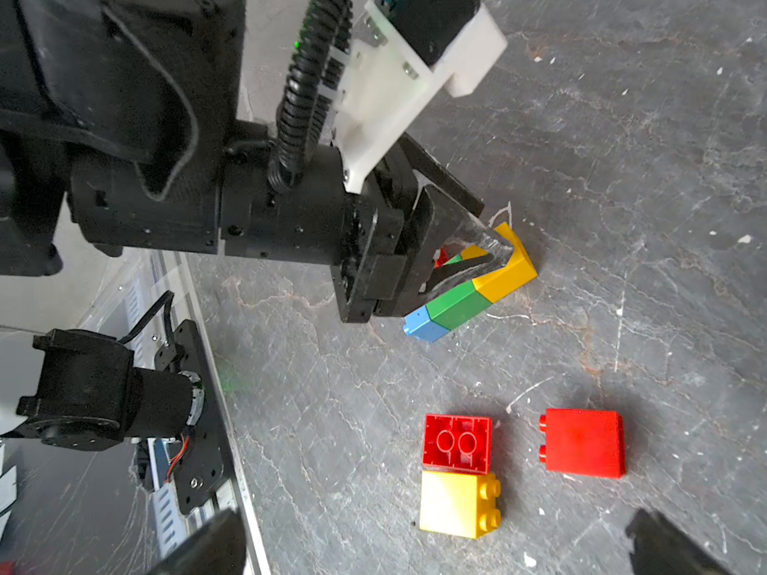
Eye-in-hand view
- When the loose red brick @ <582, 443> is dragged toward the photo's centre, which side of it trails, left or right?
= right
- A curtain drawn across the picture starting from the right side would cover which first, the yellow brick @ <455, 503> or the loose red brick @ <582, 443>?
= the loose red brick
